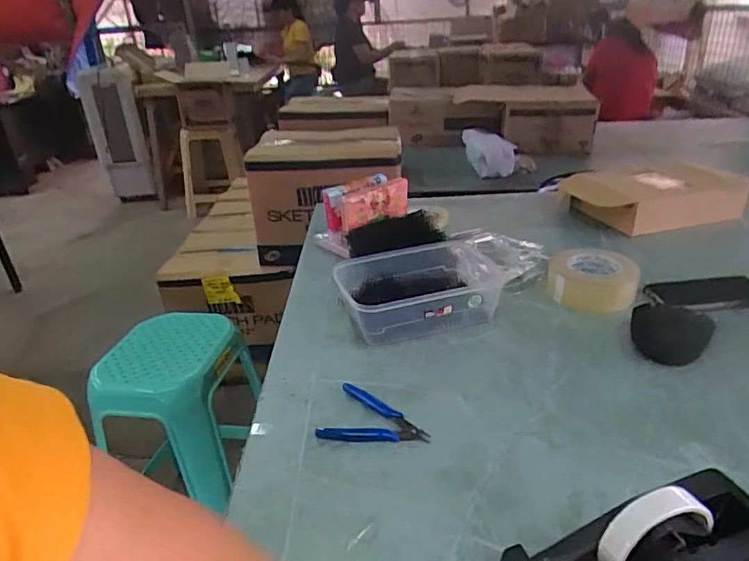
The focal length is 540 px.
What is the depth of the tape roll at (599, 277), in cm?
85.3
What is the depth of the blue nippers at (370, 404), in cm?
61.2
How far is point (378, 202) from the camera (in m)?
1.035
